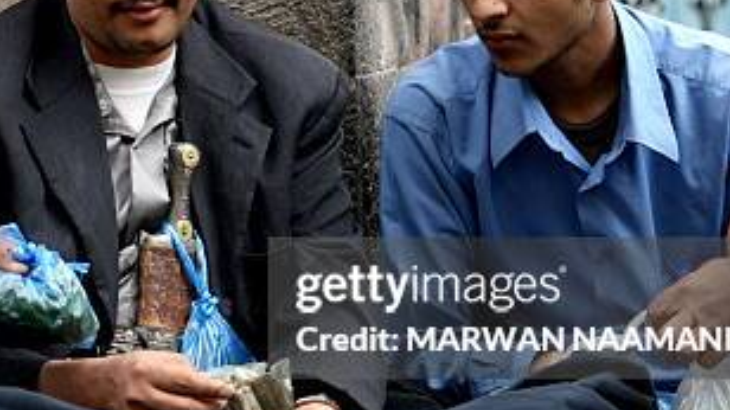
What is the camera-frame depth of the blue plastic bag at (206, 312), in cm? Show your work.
Opposite edges: (168, 222), (234, 367)
Real size parallel to the image plane ≈ 26.5 cm
Size in pixels = sqrt((234 - 168)^2 + (367 - 222)^2) = 159 px
Focal length ≈ 2960 px
Depth = focal length * real size / size in pixels = 2960 * 26.5 / 159 = 493.3 cm
